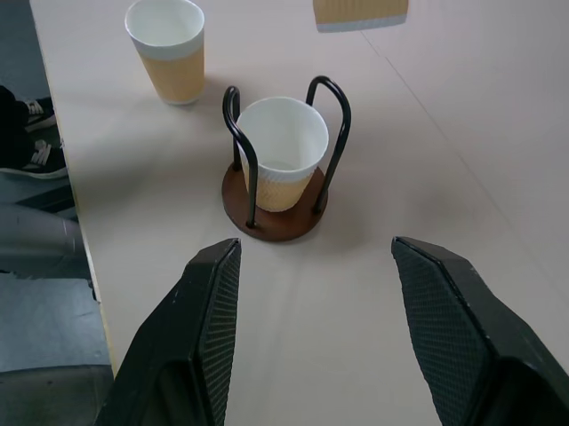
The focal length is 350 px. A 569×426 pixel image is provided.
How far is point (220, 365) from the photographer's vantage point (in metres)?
0.071

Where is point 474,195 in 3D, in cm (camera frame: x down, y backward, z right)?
(-1.9, -37.9, 21.2)

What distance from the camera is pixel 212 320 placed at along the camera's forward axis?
0.067m

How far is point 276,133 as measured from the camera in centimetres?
30.4

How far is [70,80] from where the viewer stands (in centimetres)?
38.5

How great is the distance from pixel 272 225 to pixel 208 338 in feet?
0.846

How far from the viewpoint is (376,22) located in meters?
0.205

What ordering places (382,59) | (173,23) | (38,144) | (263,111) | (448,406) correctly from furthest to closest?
(38,144) > (382,59) > (173,23) > (263,111) > (448,406)

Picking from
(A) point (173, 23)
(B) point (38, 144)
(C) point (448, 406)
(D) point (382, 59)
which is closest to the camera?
(C) point (448, 406)

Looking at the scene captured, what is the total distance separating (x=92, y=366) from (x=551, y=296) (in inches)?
20.29

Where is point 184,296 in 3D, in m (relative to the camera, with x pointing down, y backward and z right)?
(0.017, -0.070, -0.019)

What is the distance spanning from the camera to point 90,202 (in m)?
0.327

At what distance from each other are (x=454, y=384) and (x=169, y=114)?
1.232 feet

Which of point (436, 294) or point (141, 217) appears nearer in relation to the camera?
point (436, 294)

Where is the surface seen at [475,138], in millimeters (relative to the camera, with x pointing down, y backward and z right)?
(-89, -410, 231)

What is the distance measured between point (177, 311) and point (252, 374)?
23.7 centimetres

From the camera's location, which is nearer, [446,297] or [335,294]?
[446,297]

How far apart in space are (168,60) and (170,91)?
0.141ft

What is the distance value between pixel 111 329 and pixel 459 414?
0.284 m

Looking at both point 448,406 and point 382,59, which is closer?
point 448,406

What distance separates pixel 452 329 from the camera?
0.228ft

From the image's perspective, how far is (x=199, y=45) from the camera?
0.328 meters

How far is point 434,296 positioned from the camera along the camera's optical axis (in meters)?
0.077
